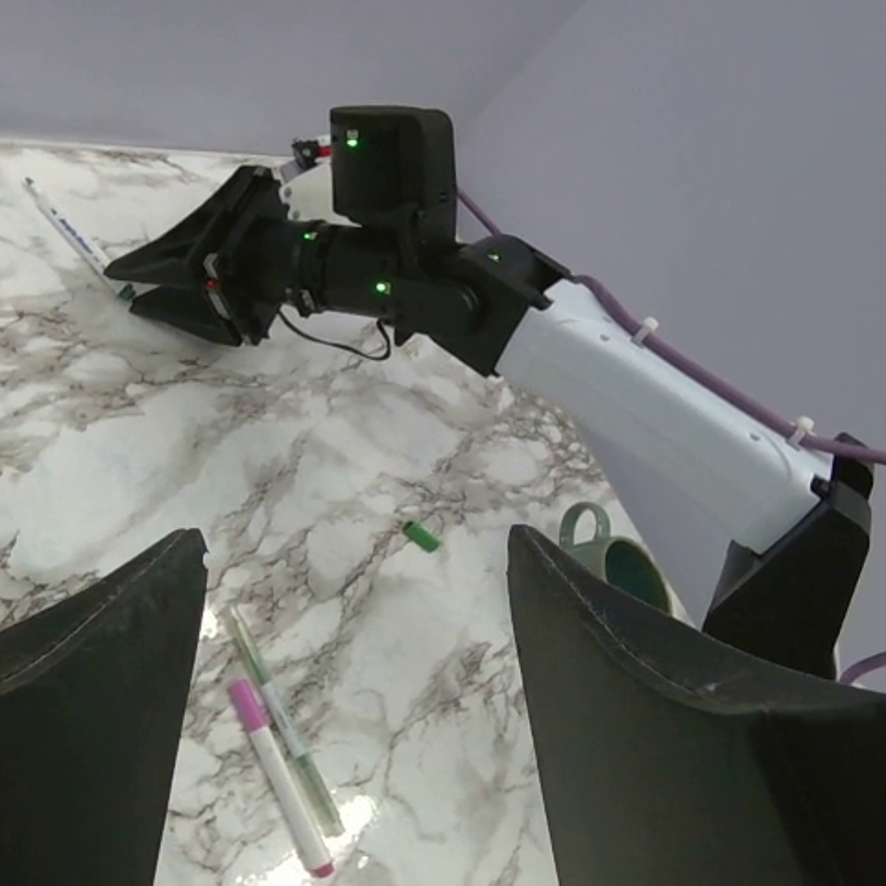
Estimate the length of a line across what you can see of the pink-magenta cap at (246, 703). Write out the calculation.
Real size ≈ 3.1 cm
Edges: (236, 681), (257, 728)
Apparent size = √((257 - 236)² + (728 - 681)²) = 51 px
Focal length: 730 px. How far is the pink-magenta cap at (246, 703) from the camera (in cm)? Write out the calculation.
Depth = focal length · real size / apparent size = 730 · 3.1 / 51 = 44.4 cm
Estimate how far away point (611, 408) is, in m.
0.39
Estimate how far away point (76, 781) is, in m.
0.09
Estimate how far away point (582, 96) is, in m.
0.79
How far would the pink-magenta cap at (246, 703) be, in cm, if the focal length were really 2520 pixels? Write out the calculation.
Depth = focal length · real size / apparent size = 2520 · 3.1 / 51 = 153.2 cm
